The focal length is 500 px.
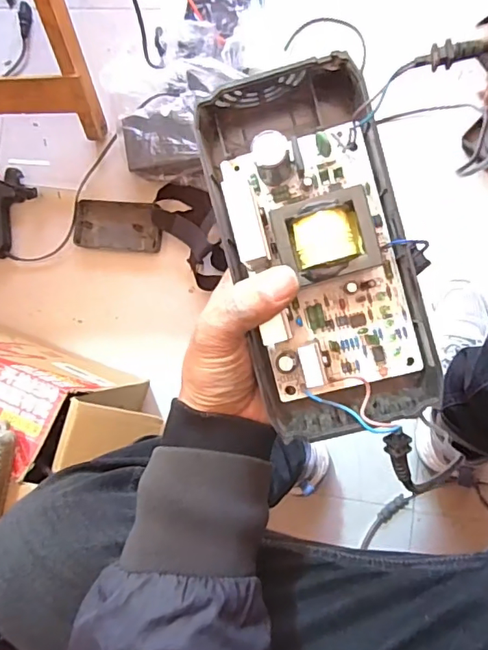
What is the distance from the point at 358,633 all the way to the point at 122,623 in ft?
0.529

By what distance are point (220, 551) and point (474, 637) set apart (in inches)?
7.15

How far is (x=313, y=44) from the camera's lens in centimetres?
78.0

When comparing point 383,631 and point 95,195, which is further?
point 95,195

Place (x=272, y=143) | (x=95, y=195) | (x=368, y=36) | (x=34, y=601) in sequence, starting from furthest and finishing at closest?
(x=95, y=195)
(x=368, y=36)
(x=34, y=601)
(x=272, y=143)

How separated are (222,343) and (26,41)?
0.890 metres

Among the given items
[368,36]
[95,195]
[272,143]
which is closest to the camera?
[272,143]

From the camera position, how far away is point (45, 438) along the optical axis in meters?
0.581

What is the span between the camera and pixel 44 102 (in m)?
0.820

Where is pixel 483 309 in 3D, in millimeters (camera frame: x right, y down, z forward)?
(341, -22, 717)

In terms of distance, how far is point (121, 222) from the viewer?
86.3cm

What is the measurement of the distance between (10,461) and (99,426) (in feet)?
0.330

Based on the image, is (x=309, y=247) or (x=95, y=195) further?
(x=95, y=195)

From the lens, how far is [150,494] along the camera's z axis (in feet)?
1.021

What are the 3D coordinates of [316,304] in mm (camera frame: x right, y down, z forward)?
(45, -13, 314)

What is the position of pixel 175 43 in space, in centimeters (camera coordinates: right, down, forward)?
(-10.9, -45.0, 80.4)

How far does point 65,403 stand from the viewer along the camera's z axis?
0.590 meters

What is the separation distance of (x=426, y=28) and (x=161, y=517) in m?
0.815

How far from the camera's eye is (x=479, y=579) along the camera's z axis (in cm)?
34.3

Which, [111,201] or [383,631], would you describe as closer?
[383,631]

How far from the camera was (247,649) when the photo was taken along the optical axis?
0.938 feet

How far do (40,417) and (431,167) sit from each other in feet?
2.260

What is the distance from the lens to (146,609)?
0.278 m
